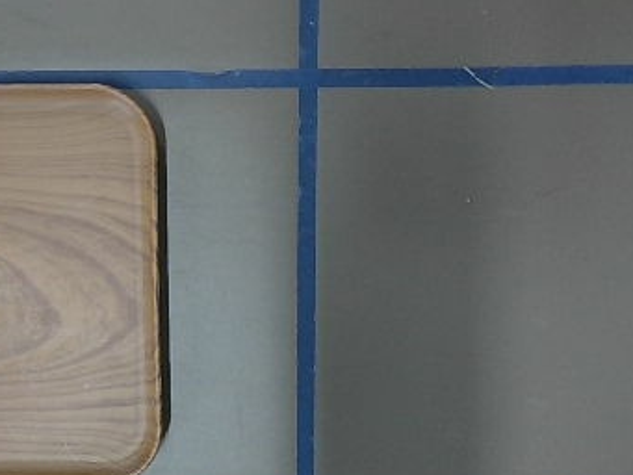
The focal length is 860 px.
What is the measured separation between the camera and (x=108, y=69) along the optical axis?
0.456m

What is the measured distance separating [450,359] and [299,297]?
92 mm

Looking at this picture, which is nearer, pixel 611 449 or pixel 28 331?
pixel 28 331

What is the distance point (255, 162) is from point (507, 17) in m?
0.153

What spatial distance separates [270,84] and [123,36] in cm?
8.2

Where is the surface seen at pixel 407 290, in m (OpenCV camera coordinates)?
(0.050, 0.029, 0.482)

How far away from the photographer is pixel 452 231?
479 mm

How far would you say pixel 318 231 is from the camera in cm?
47.4

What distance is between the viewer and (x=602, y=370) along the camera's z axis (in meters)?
0.495

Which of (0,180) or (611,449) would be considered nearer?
(0,180)

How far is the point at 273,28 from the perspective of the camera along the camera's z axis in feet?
1.504

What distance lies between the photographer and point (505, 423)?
49.6 cm

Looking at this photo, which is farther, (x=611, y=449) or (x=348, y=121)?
(x=611, y=449)

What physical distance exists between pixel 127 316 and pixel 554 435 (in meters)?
0.251

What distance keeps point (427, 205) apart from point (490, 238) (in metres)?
0.040

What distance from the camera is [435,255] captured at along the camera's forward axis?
18.90 inches

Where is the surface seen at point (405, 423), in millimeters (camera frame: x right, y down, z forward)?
(50, 106, 492)

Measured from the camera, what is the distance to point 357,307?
48.1cm

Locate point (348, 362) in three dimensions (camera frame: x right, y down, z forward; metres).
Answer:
(0.018, 0.071, 0.485)

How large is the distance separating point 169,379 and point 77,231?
0.323ft

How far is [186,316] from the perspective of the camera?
0.476 m
